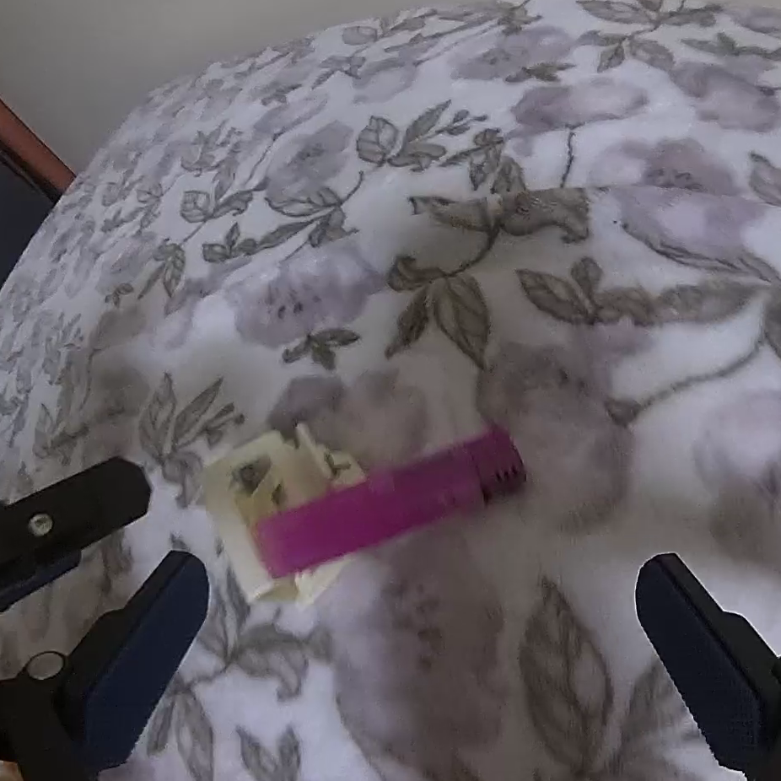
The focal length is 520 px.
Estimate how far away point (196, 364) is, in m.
0.241
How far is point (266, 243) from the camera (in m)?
0.261
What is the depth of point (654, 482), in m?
0.137
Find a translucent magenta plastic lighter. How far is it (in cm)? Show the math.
Pixel: (461, 477)
Edges: (258, 553), (518, 456)
Size in the image = √((518 - 258)² + (553 - 456)²) = 278 px
Real size ≈ 8.1 cm
Distance = focal length · real size / size in the image = 520 · 8.1 / 278 = 15.2 cm
